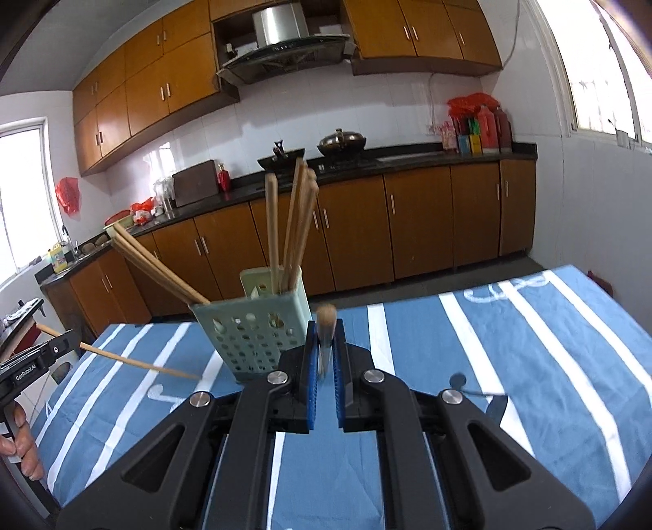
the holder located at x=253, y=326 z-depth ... 0.27 meters.
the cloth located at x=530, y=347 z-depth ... 0.25 meters.
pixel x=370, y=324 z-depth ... 0.39 meters.
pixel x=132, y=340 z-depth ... 0.44 meters.
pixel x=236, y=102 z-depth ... 1.54 meters.
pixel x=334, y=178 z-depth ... 1.29 meters.
